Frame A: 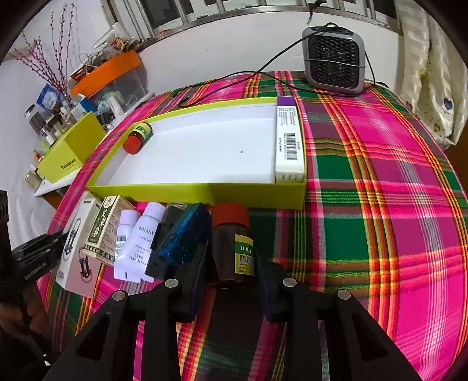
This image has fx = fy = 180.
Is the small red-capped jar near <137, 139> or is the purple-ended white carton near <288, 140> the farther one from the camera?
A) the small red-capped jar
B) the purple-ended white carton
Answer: A
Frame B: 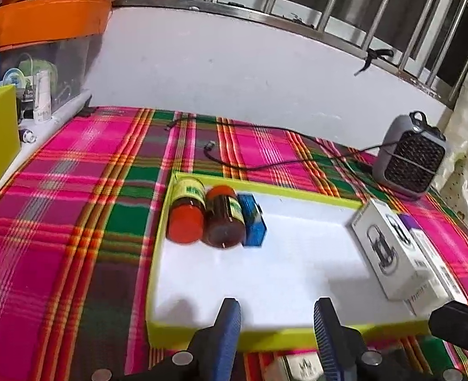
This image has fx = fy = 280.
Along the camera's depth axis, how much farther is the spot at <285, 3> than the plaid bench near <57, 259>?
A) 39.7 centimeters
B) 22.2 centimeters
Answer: A
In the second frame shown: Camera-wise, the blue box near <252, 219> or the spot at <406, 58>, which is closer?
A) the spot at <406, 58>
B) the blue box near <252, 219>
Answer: B
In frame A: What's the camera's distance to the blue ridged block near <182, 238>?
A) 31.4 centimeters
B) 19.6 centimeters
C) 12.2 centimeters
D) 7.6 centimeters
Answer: C
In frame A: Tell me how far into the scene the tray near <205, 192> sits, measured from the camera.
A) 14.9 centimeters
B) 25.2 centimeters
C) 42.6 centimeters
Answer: A
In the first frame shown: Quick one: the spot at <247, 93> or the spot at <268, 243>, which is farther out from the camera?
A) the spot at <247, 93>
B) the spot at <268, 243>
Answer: A
